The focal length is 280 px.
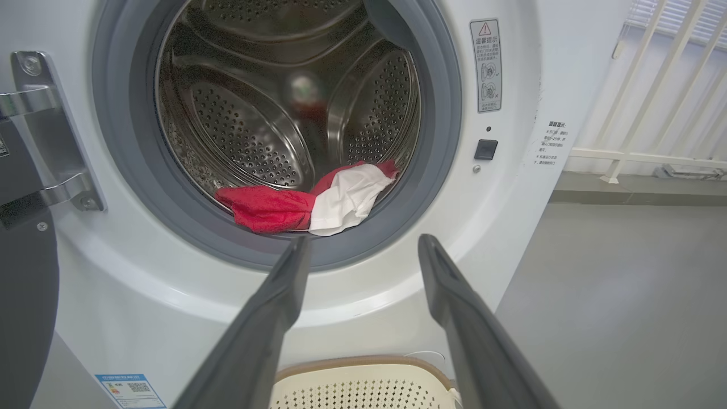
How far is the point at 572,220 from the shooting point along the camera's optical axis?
1141 mm

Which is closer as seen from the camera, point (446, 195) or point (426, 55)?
point (426, 55)

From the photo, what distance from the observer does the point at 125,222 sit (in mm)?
274

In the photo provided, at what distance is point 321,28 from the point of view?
0.501 metres

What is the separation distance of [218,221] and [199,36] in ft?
1.230

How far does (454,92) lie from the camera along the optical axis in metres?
0.258

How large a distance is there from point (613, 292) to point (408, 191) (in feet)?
2.901

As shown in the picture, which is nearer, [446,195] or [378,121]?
[446,195]

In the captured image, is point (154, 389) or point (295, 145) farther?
point (295, 145)

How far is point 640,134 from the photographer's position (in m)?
1.200

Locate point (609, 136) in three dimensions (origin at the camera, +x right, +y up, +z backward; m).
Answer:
(1.130, 0.375, -1.223)

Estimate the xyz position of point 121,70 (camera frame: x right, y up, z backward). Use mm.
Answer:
(-192, 116, -208)

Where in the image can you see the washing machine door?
(26, 306)

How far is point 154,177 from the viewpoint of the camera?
259mm

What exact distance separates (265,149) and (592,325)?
0.923 meters

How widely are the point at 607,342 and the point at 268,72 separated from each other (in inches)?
38.85

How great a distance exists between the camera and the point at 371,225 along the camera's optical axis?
354mm

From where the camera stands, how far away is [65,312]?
300mm
